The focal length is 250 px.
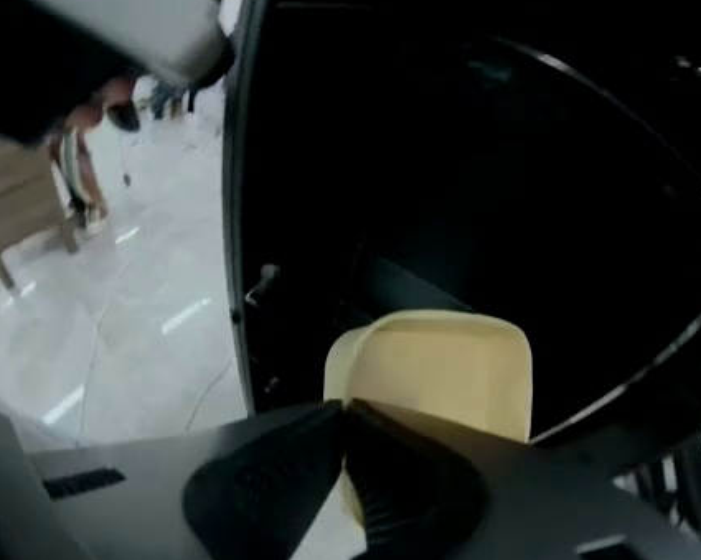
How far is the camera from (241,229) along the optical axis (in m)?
0.24

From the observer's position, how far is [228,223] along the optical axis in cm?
23.7

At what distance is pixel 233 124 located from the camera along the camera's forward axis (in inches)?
6.87

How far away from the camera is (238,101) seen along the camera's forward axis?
0.16 meters
